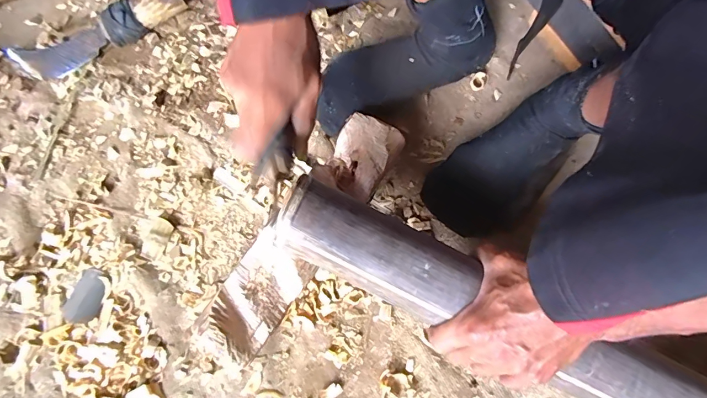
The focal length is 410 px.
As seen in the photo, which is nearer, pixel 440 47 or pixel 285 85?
pixel 285 85

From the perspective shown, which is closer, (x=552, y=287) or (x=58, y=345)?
(x=552, y=287)

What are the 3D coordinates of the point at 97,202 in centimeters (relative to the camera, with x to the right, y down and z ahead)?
(-30.7, 0.4, 49.4)

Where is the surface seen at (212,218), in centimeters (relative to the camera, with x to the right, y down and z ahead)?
(-16.9, 2.4, 49.7)

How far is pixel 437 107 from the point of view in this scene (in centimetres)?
53.6

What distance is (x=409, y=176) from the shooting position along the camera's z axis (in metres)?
0.51

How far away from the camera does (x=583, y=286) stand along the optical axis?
0.22m

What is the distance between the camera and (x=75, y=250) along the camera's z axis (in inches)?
18.87

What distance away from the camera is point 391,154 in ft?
1.55

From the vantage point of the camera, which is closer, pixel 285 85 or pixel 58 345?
pixel 285 85

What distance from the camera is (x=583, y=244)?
0.703 feet

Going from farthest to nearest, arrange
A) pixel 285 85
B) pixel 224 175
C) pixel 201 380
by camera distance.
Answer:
pixel 224 175, pixel 201 380, pixel 285 85

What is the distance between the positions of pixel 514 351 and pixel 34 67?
0.66 metres

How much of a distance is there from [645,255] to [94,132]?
58.2 cm

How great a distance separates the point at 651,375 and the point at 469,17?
391mm

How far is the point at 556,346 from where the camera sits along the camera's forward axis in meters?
0.34

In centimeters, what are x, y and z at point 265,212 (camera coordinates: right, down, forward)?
(-10.6, 1.6, 49.7)

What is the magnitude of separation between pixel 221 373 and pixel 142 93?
360mm

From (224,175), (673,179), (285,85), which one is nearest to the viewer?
(673,179)

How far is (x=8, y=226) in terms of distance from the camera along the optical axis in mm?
490

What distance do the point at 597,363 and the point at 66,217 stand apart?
0.59 metres

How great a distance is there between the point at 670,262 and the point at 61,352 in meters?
0.55

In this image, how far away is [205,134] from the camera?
0.52 metres
